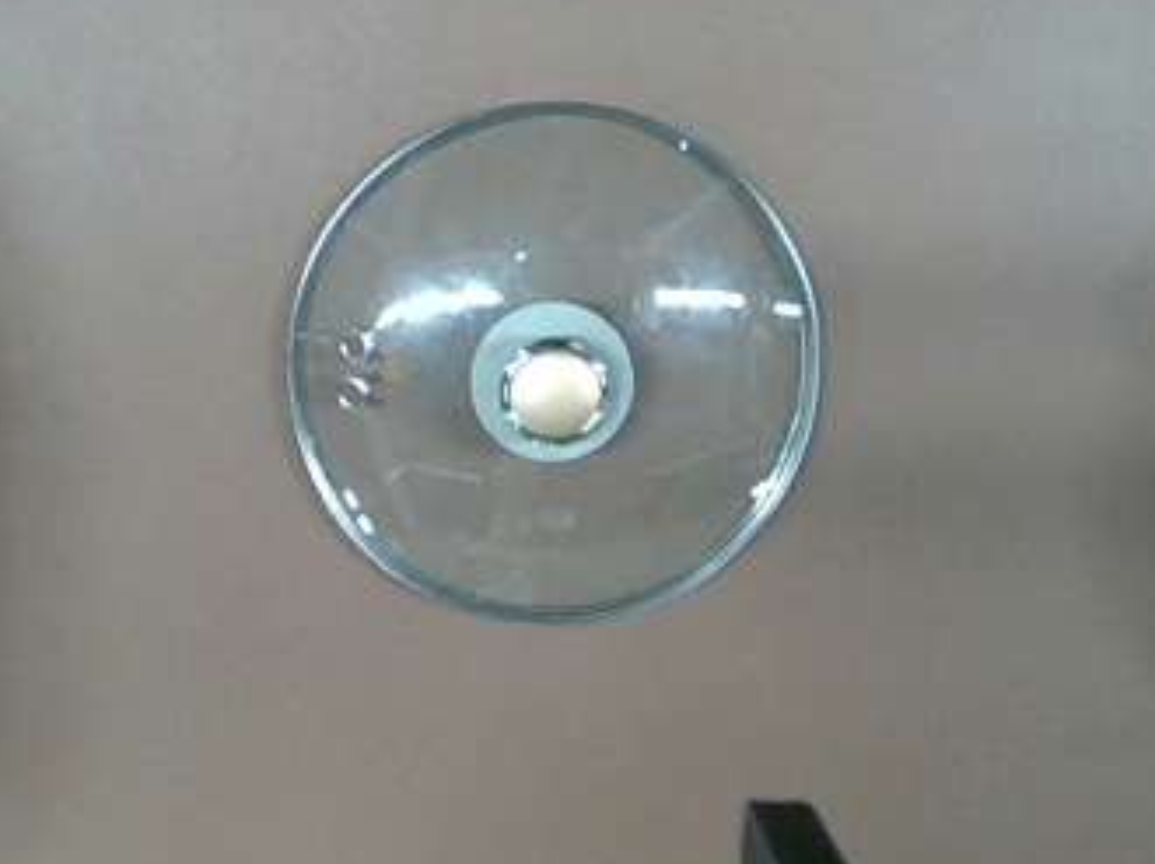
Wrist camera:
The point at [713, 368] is 0.000 m above the tabletop.
